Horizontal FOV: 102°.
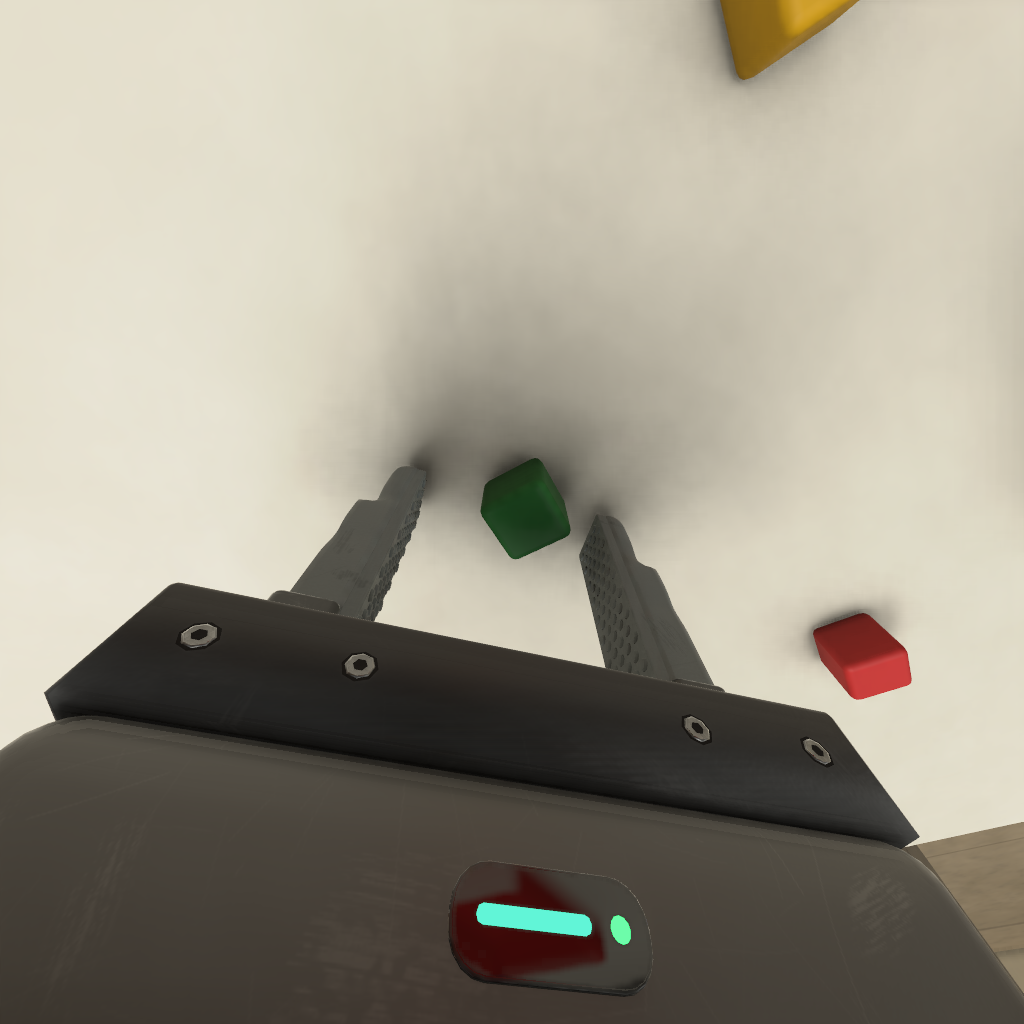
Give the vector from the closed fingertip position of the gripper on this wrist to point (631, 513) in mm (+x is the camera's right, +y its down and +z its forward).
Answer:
(49, -1, 8)

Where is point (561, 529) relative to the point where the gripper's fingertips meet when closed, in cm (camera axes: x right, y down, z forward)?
(1.8, 0.5, -1.6)

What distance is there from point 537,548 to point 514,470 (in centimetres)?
2.9

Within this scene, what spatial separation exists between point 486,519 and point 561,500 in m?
0.030

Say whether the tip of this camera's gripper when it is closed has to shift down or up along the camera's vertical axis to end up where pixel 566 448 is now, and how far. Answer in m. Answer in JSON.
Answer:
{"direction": "up", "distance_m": 0.024}

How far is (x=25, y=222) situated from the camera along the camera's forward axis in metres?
0.117

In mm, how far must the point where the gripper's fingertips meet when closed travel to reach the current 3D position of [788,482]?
106

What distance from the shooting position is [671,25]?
9.8 centimetres

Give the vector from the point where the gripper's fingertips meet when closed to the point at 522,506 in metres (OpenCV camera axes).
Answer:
(0.005, -0.003, -0.021)

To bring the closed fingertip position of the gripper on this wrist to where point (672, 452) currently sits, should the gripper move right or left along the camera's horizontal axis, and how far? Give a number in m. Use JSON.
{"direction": "right", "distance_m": 0.060}

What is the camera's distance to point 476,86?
0.103 m

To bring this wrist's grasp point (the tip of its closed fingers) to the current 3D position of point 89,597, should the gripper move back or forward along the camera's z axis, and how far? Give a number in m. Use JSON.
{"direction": "forward", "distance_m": 0.030}

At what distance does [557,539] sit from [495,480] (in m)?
0.031

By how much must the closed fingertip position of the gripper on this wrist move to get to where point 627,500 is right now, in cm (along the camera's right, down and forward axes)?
(4.6, -0.6, 0.5)

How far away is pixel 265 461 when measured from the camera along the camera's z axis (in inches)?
5.95

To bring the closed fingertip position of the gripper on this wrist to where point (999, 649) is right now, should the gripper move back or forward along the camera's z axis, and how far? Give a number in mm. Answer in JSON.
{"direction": "forward", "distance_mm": 41}

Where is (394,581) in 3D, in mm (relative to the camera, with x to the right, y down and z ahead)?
(-51, 30, 177)

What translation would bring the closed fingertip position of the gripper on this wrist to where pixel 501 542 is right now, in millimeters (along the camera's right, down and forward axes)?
(-2, 9, -13)

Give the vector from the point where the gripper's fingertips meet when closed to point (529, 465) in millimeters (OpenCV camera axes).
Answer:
(8, -17, -10)

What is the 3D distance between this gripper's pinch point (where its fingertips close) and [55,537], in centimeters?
18.5
